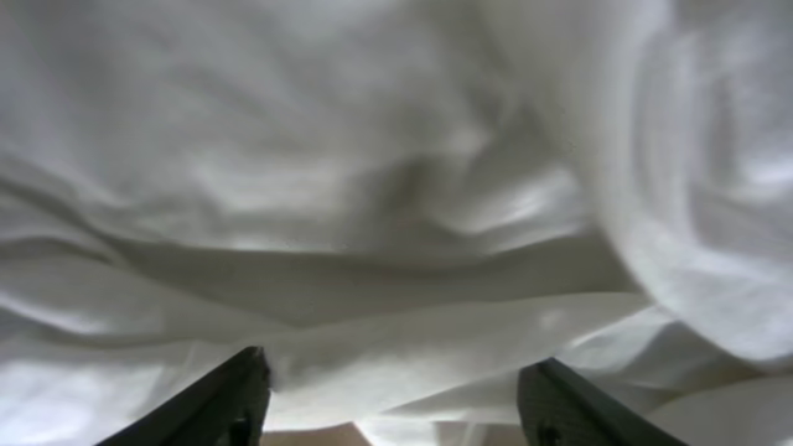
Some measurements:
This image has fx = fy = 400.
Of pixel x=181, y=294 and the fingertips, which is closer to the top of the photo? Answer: pixel x=181, y=294
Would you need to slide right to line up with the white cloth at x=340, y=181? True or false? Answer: false
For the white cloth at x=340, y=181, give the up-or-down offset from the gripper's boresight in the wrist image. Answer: up: 4.1 centimetres
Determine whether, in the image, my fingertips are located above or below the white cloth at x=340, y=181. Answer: below
